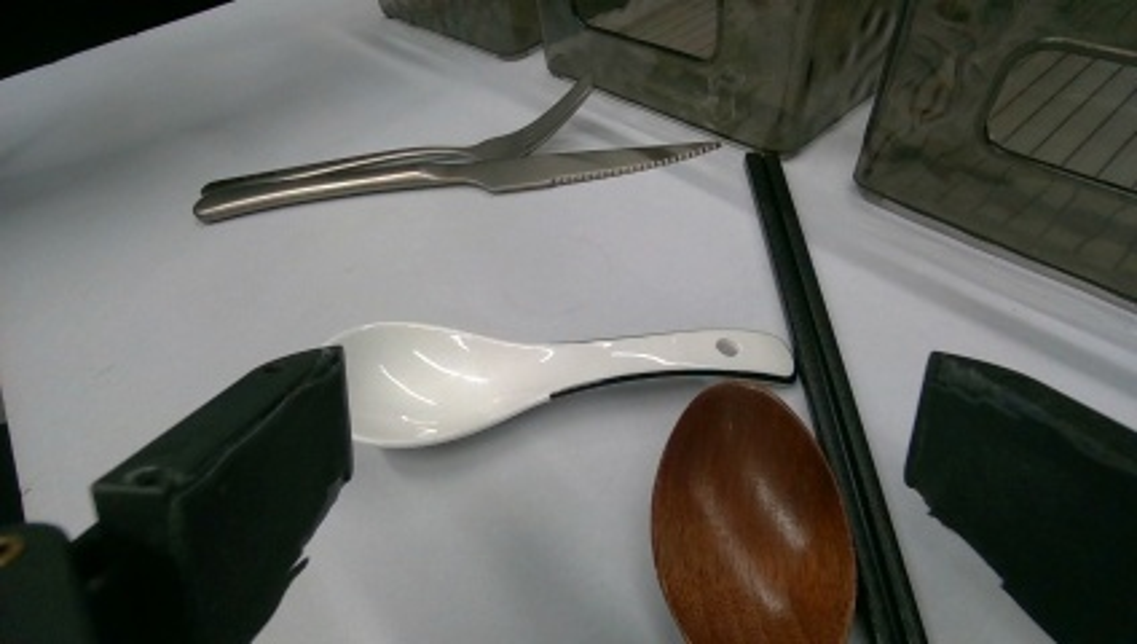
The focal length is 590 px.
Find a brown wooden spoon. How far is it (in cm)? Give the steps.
Location: (752, 540)
Edges: (652, 512), (843, 512)
Apparent size = 843 - 652 = 191 px
Physical size ≈ 4.1 cm
Distance = focal length * physical size / apparent size = 590 * 4.1 / 191 = 12.7 cm
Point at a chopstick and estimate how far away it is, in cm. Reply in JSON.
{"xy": [875, 546], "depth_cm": 12.8}
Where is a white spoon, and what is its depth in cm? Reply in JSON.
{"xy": [441, 382], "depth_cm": 16.3}
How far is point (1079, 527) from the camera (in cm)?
6.5
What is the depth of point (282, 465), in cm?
6.8
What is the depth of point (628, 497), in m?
0.145
